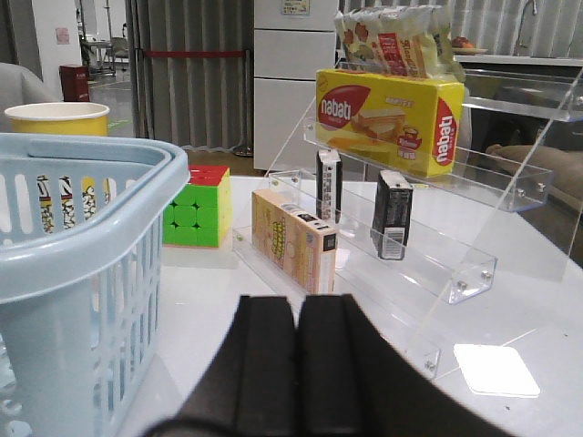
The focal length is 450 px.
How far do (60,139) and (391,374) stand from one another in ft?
1.24

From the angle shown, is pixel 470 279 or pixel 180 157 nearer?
pixel 180 157

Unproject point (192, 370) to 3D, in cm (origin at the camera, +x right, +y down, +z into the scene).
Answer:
(-8.4, 14.1, 39.3)

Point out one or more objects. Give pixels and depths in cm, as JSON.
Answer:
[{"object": "tissue", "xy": [393, 214], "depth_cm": 41.5}]

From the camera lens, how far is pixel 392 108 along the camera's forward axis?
18.35 inches

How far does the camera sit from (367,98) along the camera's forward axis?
1.623 ft

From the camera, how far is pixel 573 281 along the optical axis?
559 millimetres

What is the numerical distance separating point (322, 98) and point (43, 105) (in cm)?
37.0

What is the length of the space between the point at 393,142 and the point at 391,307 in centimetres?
17.7

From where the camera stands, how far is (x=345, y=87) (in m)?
0.52

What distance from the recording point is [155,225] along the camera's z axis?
1.090ft

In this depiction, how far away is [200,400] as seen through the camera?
75 mm

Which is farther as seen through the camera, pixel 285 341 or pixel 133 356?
pixel 133 356

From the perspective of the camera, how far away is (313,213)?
513mm

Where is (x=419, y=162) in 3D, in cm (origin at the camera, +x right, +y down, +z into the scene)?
(13.1, -4.6, 45.1)

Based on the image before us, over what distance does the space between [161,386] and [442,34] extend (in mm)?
428

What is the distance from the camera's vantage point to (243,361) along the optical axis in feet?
0.28

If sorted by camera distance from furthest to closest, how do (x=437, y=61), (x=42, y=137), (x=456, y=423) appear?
(x=437, y=61) > (x=42, y=137) > (x=456, y=423)
